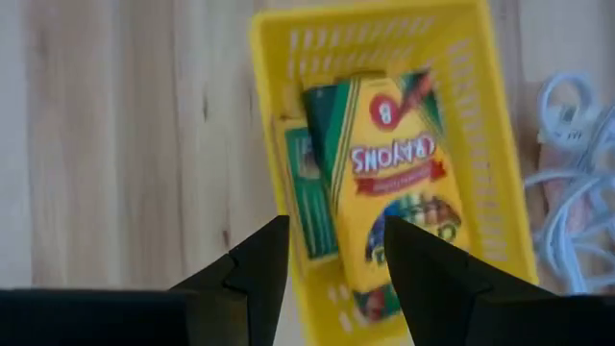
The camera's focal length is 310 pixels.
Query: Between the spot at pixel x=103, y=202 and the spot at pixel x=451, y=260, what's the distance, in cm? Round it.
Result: 18 cm
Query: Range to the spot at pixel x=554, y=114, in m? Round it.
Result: 0.18 m
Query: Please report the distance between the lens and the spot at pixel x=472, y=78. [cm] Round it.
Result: 16 cm
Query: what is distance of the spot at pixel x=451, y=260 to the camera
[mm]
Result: 71 mm
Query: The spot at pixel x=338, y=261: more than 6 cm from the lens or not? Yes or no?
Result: yes
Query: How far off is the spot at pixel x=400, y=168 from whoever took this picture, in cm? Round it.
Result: 16 cm
